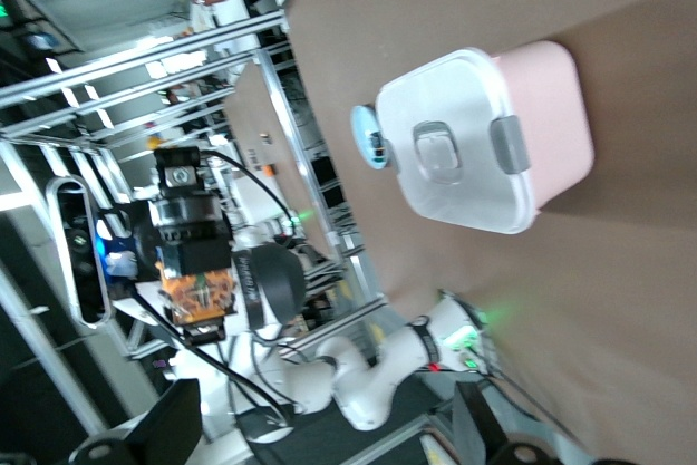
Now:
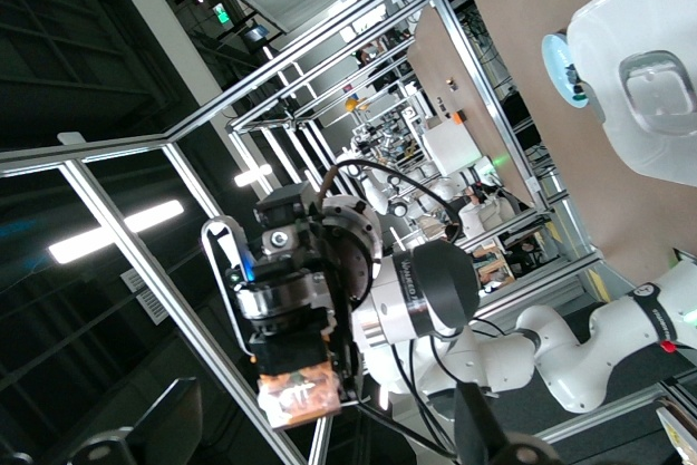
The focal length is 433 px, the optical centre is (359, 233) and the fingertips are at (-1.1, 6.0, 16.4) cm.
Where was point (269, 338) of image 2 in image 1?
[177, 243]
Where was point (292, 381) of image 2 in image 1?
[197, 284]
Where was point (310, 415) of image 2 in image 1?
[209, 315]
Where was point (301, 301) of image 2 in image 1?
[208, 216]
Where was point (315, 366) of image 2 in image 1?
[219, 272]
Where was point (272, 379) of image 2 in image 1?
[181, 280]
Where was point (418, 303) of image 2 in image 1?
[254, 295]
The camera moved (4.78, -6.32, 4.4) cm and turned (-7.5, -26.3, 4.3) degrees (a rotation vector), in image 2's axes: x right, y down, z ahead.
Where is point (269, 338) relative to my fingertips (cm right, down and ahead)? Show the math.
Match in image 1: (177, 243)
Lens distortion: small
Without the rotation = (177, 243) rotated by (7.5, 26.3, -4.3) degrees = (384, 192)
Disparity in y = 192 - 338 = -146 px
Pixels from centre = 192 - 233 = -41 px
Depth = (focal length × move down - pixels from centre × move ahead) / disparity = (433 × (-6.32) - (-41) × 4.4) / (-146) = (-2736.56 - (-180.4)) / (-146) = -2556.16 / (-146) = 17.5 cm
Right of the camera = (x - centre x) × depth / focal length = (269 - 359) × 17.5 / 433 = -3.6 cm
Down from the camera = (y - centre y) × depth / focal length = (338 - 233) × 17.5 / 433 = 4.2 cm
From the fingertips = (right, down, depth) - fingertips = (-3.6, 4.2, 17.5) - (-1.1, 6.0, 16.4) = (-2.5, -1.8, 1.1) cm
If I closed now, would that point be between the fingertips? maybe
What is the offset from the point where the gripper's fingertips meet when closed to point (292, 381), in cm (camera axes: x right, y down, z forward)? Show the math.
Match in image 1: (197, 284)
Lens distortion: small
Without the rotation = (197, 284) rotated by (7.5, 26.3, -4.3) degrees = (405, 229)
Disparity in y = 229 - 381 = -152 px
Pixels from centre = 229 - 233 = -4 px
Depth = (focal length × move down - pixels from centre × move ahead) / disparity = (433 × (-6.32) - (-4) × 4.4) / (-152) = (-2736.56 - (-17.6)) / (-152) = -2718.96 / (-152) = 17.9 cm
Right of the camera = (x - centre x) × depth / focal length = (292 - 359) × 17.9 / 433 = -2.8 cm
Down from the camera = (y - centre y) × depth / focal length = (381 - 233) × 17.9 / 433 = 6.1 cm
From the fingertips = (right, down, depth) - fingertips = (-2.8, 6.1, 17.9) - (-1.1, 6.0, 16.4) = (-1.7, 0.1, 1.5) cm
If I closed now, would that point be between the fingertips? no
